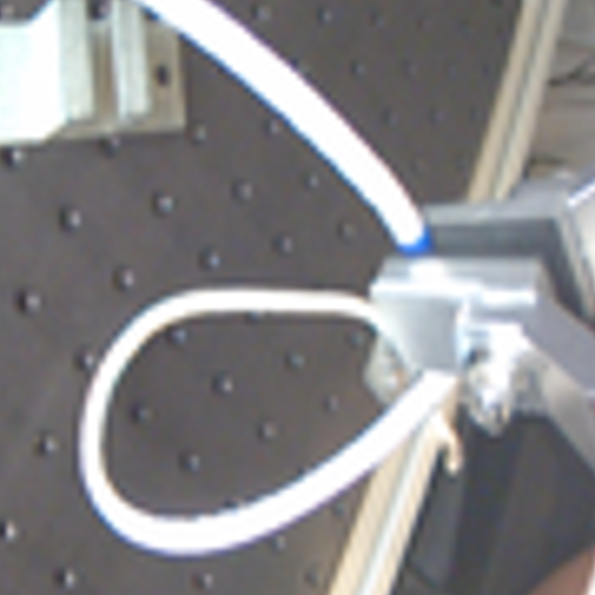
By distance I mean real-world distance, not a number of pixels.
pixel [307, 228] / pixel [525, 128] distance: 20 centimeters
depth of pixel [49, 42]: 19 centimeters
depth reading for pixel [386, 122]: 32 centimeters
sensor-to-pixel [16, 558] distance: 20 centimeters
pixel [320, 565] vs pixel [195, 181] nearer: pixel [195, 181]
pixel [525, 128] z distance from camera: 42 centimeters
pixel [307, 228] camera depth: 28 centimeters
